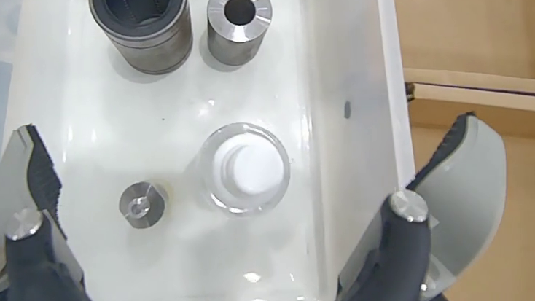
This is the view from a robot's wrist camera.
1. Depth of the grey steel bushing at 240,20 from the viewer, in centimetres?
21.4 centimetres.
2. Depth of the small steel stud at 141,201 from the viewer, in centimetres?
18.6 centimetres.
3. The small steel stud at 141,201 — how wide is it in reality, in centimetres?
2.4 centimetres.
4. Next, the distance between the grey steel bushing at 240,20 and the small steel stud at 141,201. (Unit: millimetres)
120 millimetres.
